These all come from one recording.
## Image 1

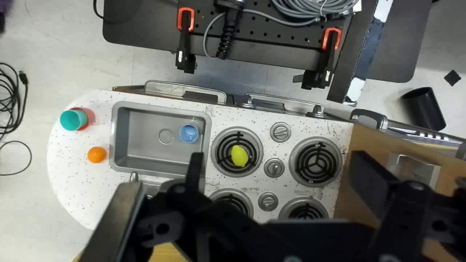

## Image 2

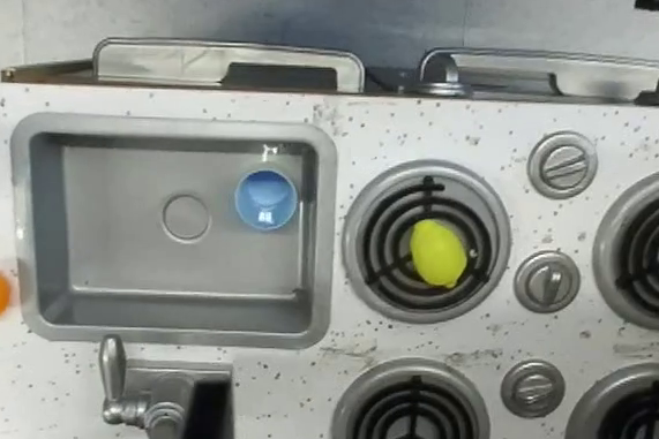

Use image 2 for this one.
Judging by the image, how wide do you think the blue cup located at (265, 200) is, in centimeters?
I'd say 4.9 cm.
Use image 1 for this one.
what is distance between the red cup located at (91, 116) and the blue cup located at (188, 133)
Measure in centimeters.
I get 25.0 cm.
